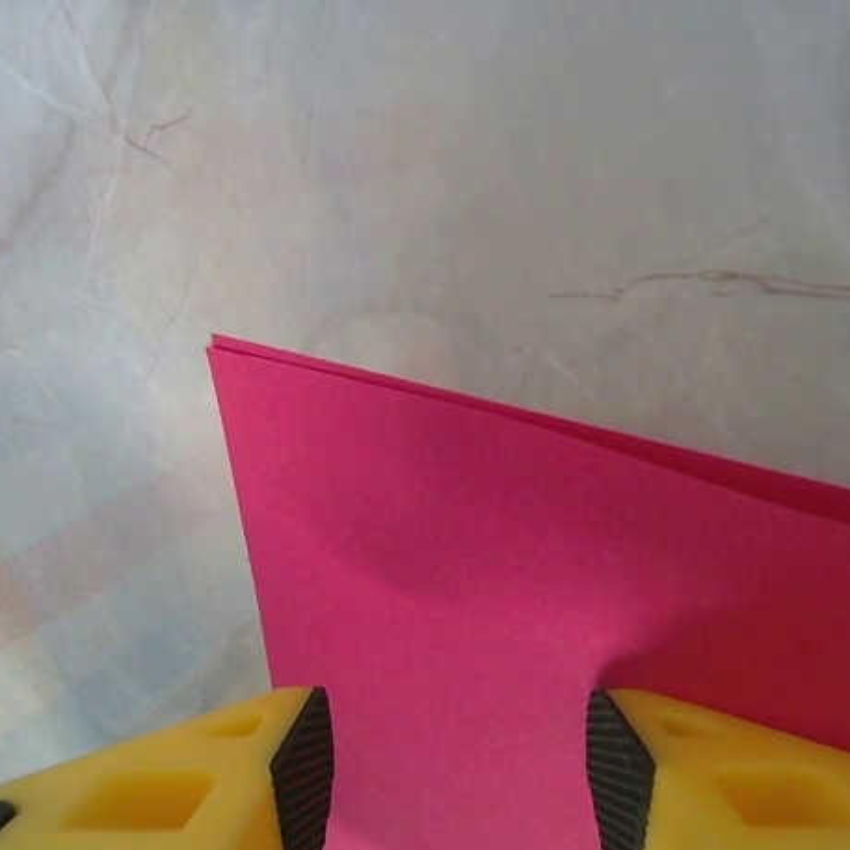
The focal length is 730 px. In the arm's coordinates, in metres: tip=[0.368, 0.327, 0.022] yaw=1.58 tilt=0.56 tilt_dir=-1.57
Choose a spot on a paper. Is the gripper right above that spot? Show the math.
Paper: at (469, 562)
Going straight down, the gripper lands at: (499, 677)
Error right in the image ~ -0.004 m
Error up in the image ~ 0.018 m
Image right, in the arm's axes = (cos(yaw), sin(yaw)) = (cos(1.58), sin(1.58)) = (-0.009, 1.000)
Image up, in the arm's axes = (-sin(yaw), cos(yaw)) = (-1.000, -0.009)
Move = error right * image right + error up * image up = -0.004 * (-0.009, 1.000) + 0.018 * (-1.000, -0.009) = (-0.018, -0.004) m
Goal = tip + move = (0.368, 0.327) + (-0.018, -0.004) = (0.350, 0.323) m
Length of the move = sqrt((-0.018)**2 + (-0.004)**2) = 0.018 m
Lined up (within 0.02 m)? 0.018 < 0.02, so yes
